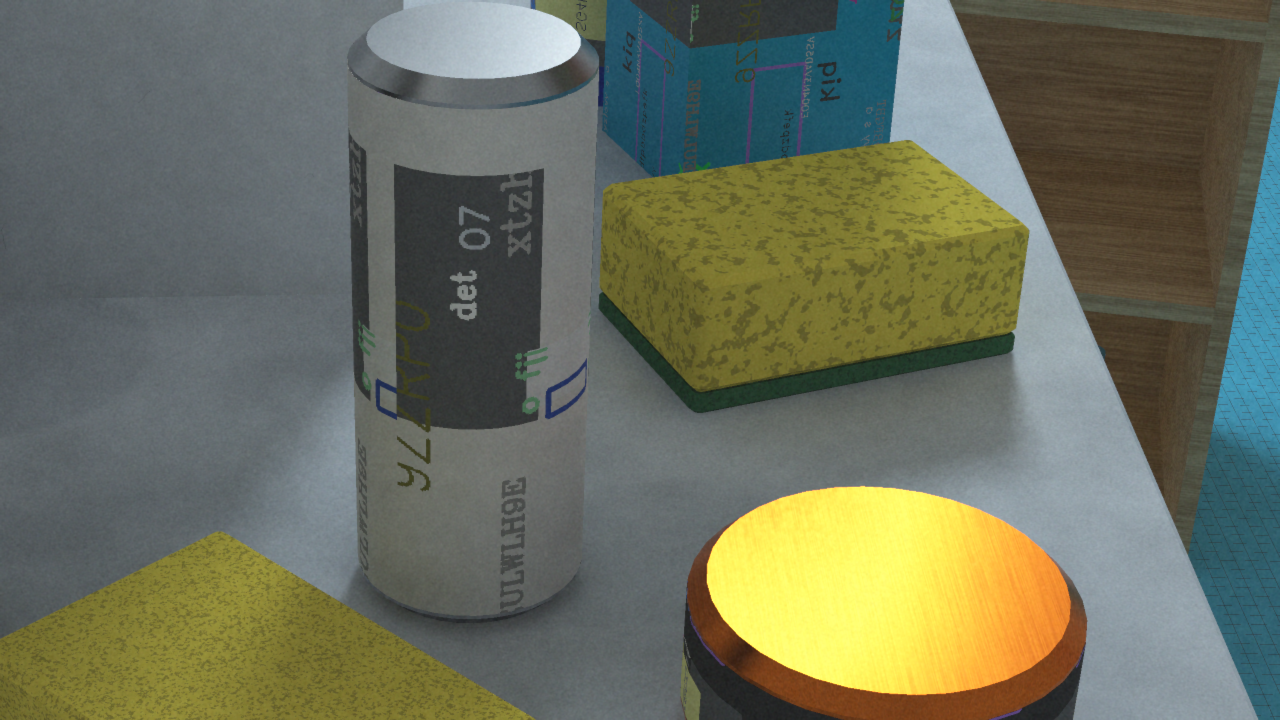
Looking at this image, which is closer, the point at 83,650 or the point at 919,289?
the point at 83,650

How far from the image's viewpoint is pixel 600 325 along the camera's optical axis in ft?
2.125

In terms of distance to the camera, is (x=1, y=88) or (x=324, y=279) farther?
(x=324, y=279)

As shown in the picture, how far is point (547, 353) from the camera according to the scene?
1.594 ft

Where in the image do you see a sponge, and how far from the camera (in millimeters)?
(808,272), 598 millimeters

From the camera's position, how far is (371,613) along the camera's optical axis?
51.9 centimetres

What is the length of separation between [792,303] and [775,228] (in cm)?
2.6

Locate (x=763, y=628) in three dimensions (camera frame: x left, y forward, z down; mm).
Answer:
(-25, 460, 55)

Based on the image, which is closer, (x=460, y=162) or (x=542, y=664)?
(x=460, y=162)

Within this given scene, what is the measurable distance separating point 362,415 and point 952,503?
13.4 centimetres

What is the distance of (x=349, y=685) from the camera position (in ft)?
1.469

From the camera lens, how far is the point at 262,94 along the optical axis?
0.625 metres

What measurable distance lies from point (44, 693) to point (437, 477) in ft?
0.320

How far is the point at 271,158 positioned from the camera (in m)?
0.635

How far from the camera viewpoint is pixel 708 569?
1.569 feet

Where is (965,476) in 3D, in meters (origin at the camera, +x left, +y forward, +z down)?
(-0.084, 0.583, 0.030)

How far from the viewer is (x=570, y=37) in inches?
18.70

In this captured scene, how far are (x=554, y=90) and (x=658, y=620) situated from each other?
134mm
